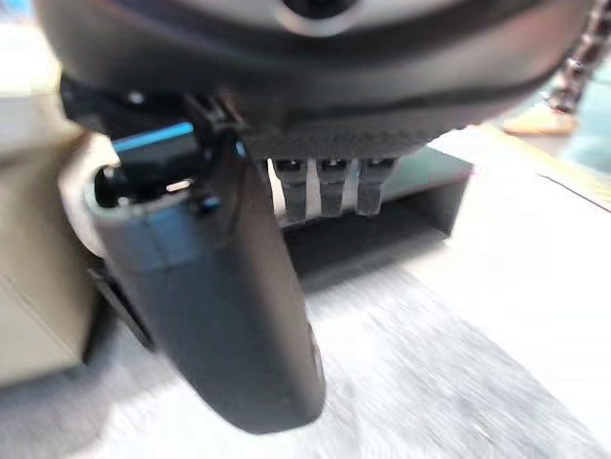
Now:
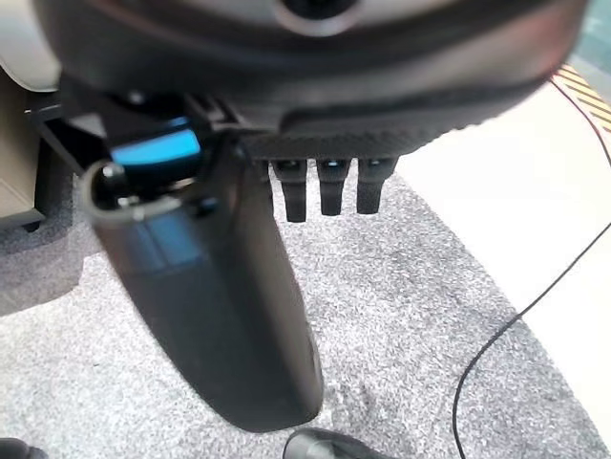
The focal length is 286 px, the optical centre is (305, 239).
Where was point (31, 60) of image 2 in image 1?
hidden
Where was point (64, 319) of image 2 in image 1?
out of view
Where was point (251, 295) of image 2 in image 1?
on the gripper
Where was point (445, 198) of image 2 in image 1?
[499, 317]
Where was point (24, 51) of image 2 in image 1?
hidden
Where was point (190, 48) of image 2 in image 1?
on the gripper
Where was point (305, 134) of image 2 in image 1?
on the gripper
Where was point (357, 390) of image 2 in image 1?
out of view
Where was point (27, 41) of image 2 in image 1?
hidden
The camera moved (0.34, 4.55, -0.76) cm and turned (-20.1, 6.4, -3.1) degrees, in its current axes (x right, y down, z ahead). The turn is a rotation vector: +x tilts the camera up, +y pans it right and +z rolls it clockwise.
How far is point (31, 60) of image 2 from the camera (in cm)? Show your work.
In image 1: hidden, so can't triangulate
Depth ~ 34.3 cm
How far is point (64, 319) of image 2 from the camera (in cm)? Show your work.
In image 1: out of view, so can't triangulate
Depth ~ 41.2 cm
